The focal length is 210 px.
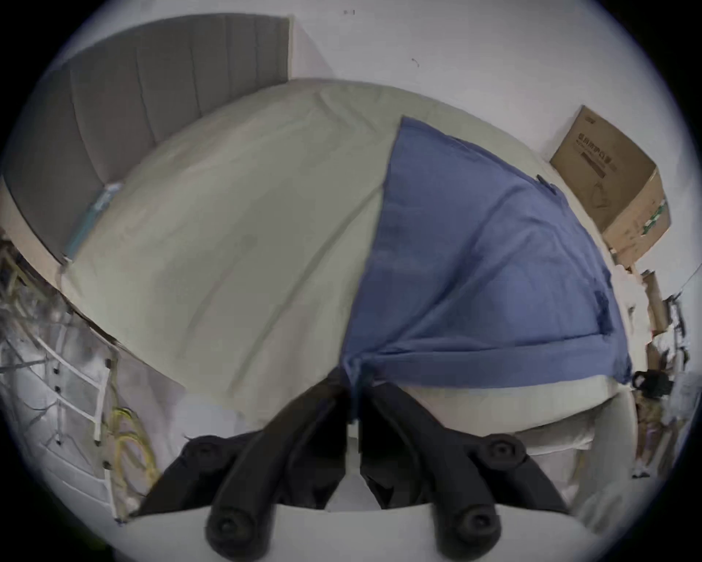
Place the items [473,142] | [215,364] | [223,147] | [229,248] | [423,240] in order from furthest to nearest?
[473,142] → [223,147] → [423,240] → [229,248] → [215,364]

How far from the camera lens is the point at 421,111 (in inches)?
17.41

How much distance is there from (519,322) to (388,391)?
17.6cm

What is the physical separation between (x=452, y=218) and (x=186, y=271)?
0.265 metres

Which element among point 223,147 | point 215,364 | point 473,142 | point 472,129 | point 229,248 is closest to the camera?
point 215,364

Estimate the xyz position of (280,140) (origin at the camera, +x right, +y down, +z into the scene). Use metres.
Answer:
(-0.105, -0.209, 0.250)

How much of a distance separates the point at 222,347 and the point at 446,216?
9.49 inches

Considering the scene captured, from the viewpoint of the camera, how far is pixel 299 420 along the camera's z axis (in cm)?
6.1

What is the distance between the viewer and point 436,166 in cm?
26.5

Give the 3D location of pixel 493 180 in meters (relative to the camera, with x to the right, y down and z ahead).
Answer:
(0.256, -0.182, 0.289)

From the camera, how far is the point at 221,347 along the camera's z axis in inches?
4.57

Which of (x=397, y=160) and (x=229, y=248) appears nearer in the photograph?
(x=229, y=248)

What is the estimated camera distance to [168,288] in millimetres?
126

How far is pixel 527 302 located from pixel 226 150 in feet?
1.445

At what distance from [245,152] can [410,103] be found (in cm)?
57.0

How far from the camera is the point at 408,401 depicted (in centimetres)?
7.2

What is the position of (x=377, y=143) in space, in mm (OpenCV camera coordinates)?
(40, -213, 273)

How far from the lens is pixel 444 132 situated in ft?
1.207

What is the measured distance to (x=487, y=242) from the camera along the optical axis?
0.660ft

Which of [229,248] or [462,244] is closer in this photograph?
[229,248]

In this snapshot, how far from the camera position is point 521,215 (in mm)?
248

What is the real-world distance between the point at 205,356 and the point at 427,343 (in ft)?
0.518

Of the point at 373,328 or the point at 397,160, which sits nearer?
the point at 373,328
